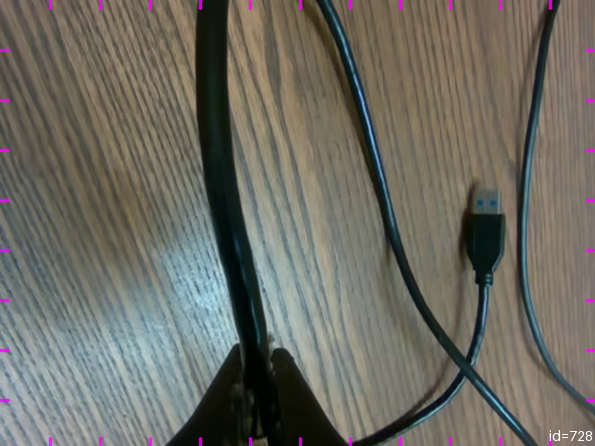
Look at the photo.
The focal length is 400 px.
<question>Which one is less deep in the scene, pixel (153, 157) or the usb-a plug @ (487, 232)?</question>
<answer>pixel (153, 157)</answer>
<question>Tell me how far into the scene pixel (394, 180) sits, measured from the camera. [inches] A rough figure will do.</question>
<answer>7in</answer>
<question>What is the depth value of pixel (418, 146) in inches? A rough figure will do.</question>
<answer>8in</answer>
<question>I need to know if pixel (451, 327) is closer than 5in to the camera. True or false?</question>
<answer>false</answer>
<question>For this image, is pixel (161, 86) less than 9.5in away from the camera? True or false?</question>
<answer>true</answer>
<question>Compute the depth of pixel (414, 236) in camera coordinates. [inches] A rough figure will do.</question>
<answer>8in</answer>
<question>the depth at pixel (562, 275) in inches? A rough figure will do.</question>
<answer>10in</answer>
